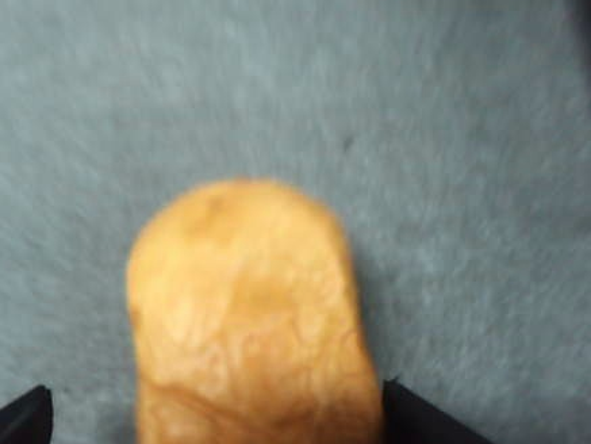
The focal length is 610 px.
how to center the jaws on the potato? left or right, up or down, how much
Report lengths in centimetres. Tell me briefly. -> That's 0.5 cm right and 1.5 cm up.
From this vantage point, how far off is the potato, in centimetres? Tell me briefly. -> Looks like 10.0 cm.
